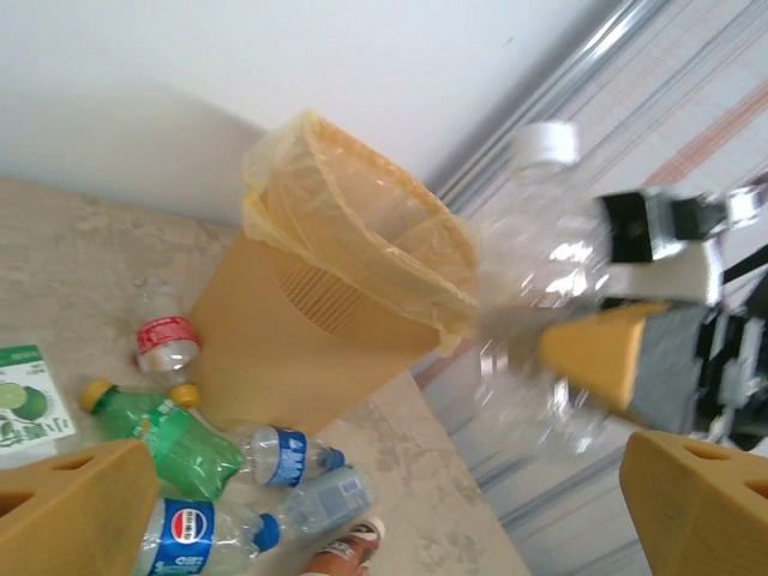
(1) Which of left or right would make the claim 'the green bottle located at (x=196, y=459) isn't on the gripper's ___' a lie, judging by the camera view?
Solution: Left
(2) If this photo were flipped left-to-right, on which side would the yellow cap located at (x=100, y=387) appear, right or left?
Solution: Right
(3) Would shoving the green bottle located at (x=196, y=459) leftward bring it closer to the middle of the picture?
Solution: No
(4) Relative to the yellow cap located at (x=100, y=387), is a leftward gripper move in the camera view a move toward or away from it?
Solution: Toward
